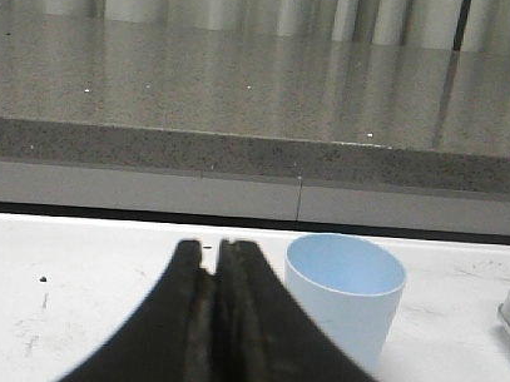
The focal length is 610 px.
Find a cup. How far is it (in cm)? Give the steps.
Position in the image: (345, 297)
Edge pixels: (284, 273), (394, 315)
Size in pixels = √((394 − 284)² + (315 − 273)²) = 118 px
Real size ≈ 7.0 cm
Distance from the camera = focal length × real size ÷ size in pixels = 610 × 7.0 ÷ 118 = 36.2 cm
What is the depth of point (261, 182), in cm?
59.7
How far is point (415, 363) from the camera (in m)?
0.432
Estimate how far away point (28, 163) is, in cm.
57.8
